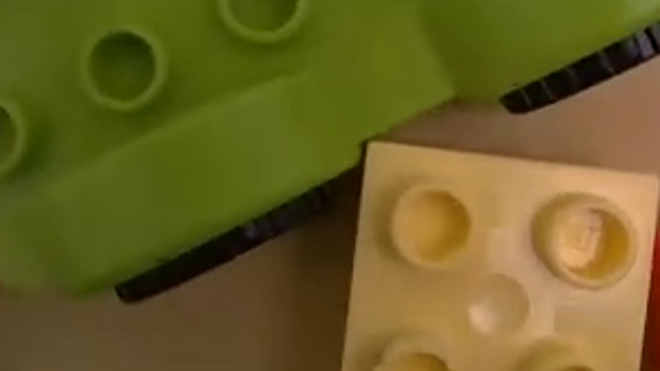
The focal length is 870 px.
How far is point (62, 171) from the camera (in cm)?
9.0
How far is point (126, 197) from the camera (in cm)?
8.2
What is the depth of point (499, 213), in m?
0.092
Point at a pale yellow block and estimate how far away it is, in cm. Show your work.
Location: (502, 270)
Edges: (348, 330), (639, 365)
Size in pixels = sqrt((639 - 348)^2 + (365 - 330)^2) = 293 px
True size: about 3.2 cm
Depth = focal length * true size / size in pixels = 870 * 3.2 / 293 = 9.5 cm
